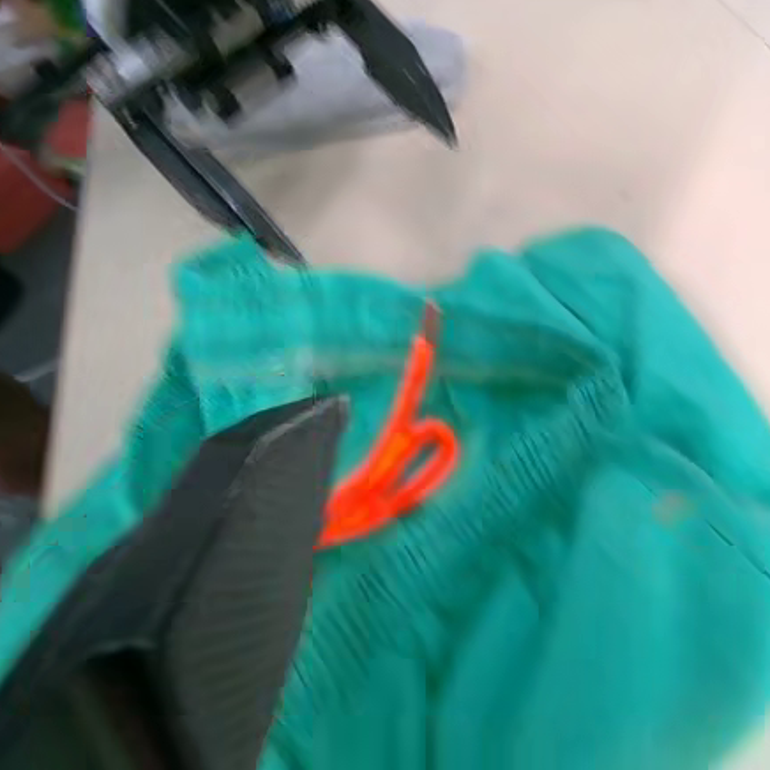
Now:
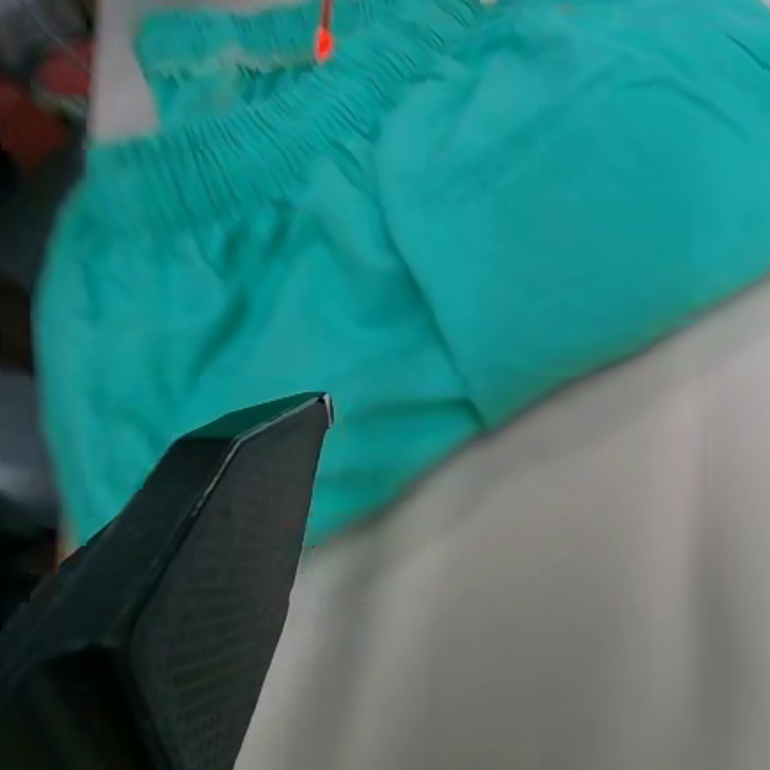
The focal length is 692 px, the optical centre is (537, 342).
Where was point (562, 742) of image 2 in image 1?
out of view
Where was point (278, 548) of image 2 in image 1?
on the gripper
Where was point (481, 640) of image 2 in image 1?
out of view
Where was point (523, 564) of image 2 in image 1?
out of view
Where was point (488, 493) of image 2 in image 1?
out of view
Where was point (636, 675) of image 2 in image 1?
out of view
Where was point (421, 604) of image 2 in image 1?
out of view
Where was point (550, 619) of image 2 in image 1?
out of view
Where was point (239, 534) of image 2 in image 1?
on the gripper
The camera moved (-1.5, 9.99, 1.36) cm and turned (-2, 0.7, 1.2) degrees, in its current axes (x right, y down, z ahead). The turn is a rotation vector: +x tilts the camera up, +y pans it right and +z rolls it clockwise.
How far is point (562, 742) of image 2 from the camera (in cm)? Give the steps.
In image 1: out of view, so can't triangulate
Depth by eye ≈ 14.3 cm
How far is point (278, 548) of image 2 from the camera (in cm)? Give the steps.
In image 1: it moves with the camera, so can't triangulate
Depth by eye ≈ 8.3 cm
